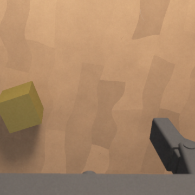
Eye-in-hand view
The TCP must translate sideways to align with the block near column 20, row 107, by 4.8 cm to the left.
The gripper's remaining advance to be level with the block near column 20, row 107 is 18.6 cm.
